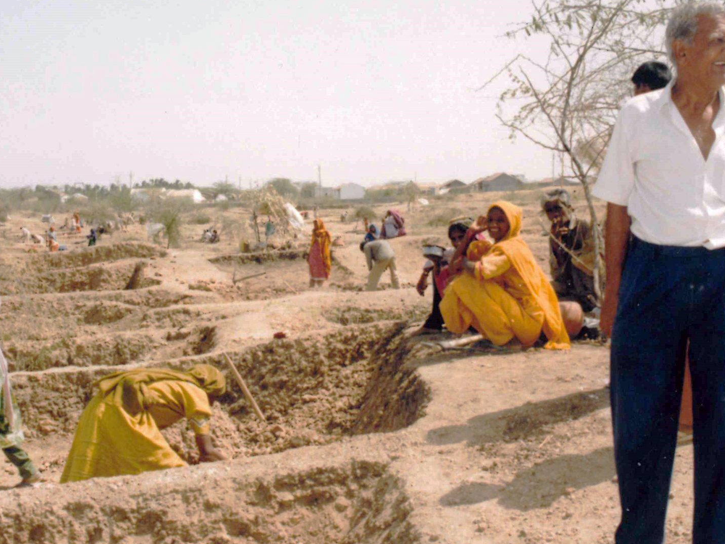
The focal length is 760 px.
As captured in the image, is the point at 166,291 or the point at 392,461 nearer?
the point at 392,461

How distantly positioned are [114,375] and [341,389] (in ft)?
8.17

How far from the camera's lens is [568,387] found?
4722 mm

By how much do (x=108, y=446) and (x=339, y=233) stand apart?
78.8ft

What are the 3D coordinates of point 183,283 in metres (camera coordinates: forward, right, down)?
(12.55, -2.98, 0.20)

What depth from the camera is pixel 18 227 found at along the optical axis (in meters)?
33.5

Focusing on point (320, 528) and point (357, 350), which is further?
point (357, 350)

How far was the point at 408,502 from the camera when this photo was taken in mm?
3330

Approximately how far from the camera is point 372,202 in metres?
51.6

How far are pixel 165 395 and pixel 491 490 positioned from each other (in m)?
1.89

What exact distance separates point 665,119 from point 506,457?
2.02 meters

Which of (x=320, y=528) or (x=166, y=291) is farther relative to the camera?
(x=166, y=291)

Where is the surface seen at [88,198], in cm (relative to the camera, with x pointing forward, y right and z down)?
(4926, -1801, -482)

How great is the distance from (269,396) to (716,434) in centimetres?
452

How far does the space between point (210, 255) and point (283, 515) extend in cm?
1530

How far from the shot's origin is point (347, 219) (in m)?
35.6

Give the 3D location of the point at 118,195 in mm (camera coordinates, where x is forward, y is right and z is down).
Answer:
(36384, -11799, -3726)

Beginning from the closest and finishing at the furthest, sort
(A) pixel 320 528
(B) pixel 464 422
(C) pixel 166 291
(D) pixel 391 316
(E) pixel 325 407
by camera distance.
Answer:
(A) pixel 320 528 < (B) pixel 464 422 < (E) pixel 325 407 < (D) pixel 391 316 < (C) pixel 166 291

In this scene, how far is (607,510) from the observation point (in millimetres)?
3019

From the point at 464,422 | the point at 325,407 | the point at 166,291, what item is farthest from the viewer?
the point at 166,291

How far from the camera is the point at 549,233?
19.5 feet

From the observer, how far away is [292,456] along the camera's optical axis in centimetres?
391

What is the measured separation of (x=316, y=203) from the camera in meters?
45.6
